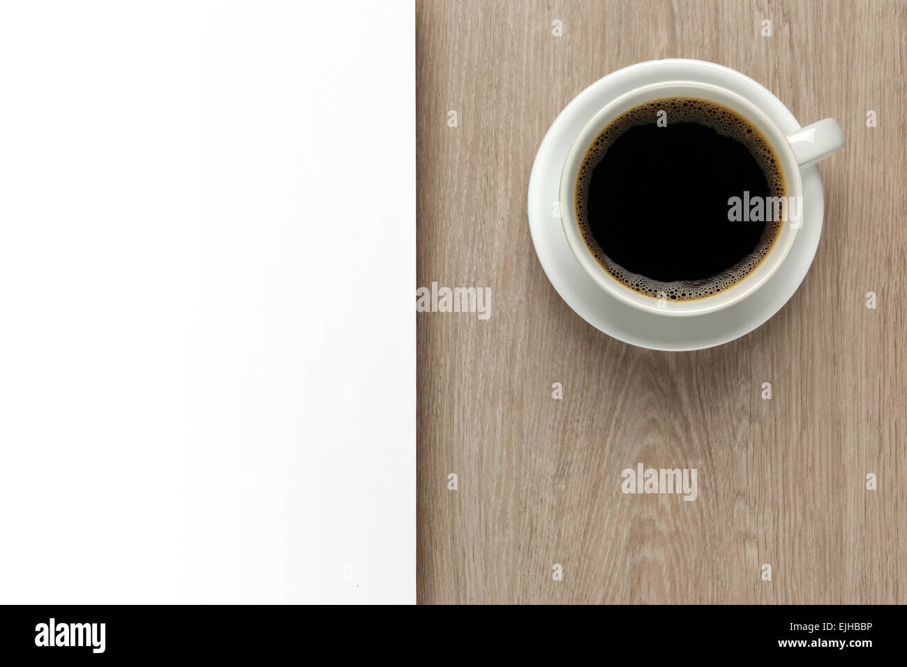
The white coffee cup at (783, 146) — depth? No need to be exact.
42 cm or so.
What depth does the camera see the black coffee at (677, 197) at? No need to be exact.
Its depth is about 45 cm.
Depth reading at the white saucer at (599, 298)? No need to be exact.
Estimated at 46 cm.
